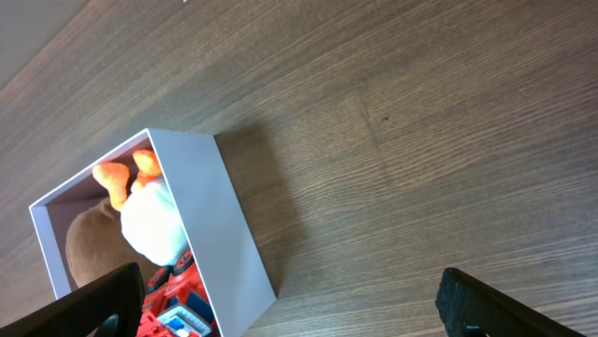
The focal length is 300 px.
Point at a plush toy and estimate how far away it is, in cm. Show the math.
Pixel: (150, 219)
Edges: (124, 165), (164, 265)
Size in the image = √((164 - 124)² + (265 - 165)²) = 108 px
Actual size ≈ 10.5 cm
Depth = focal length · actual size / size in the image = 300 · 10.5 / 108 = 29.2 cm
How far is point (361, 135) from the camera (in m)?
0.282
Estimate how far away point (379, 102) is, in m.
0.275
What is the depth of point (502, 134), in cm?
24.1
